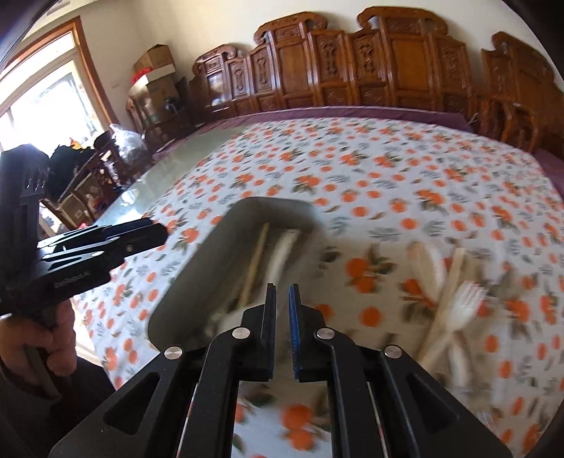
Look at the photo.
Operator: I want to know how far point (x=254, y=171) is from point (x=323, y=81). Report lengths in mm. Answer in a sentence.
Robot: My estimate is 1033 mm.
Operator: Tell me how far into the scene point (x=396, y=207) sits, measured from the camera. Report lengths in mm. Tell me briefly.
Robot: About 272 mm.
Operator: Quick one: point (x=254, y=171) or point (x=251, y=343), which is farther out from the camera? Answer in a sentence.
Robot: Point (x=254, y=171) is farther.
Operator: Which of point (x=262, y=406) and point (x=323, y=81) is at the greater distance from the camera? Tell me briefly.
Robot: Looks like point (x=323, y=81).
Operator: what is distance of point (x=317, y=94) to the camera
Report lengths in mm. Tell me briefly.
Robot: About 1104 mm from the camera.
